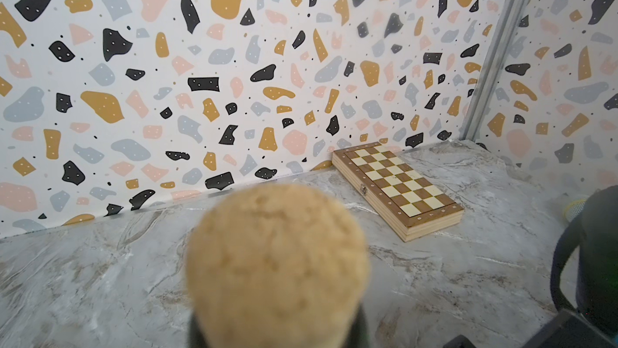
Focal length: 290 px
Operator: Before I go further, how long is the wooden chessboard located at [418, 209]?
A: 134.5 centimetres
B: 42.8 centimetres
C: 75.9 centimetres
D: 24.2 centimetres
Robot: D
